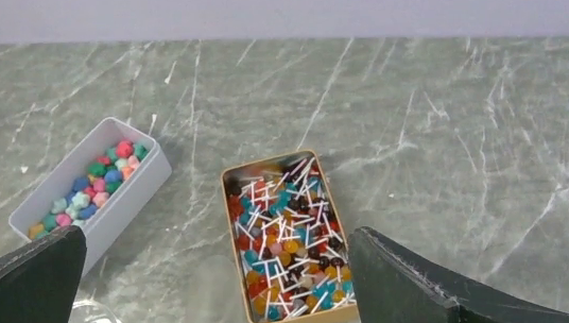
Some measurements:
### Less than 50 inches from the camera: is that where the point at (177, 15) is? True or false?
True.

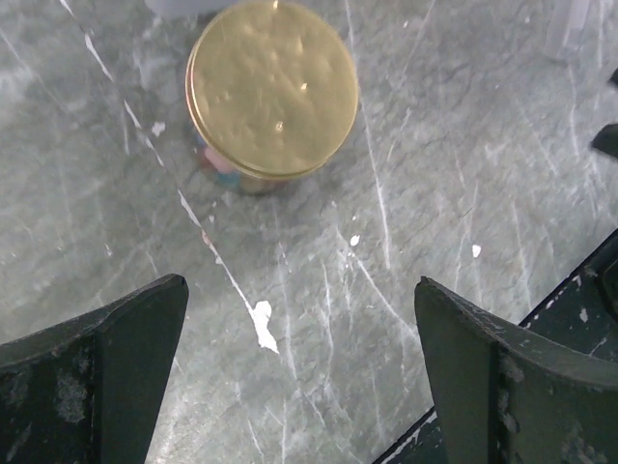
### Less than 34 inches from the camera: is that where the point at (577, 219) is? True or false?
True.

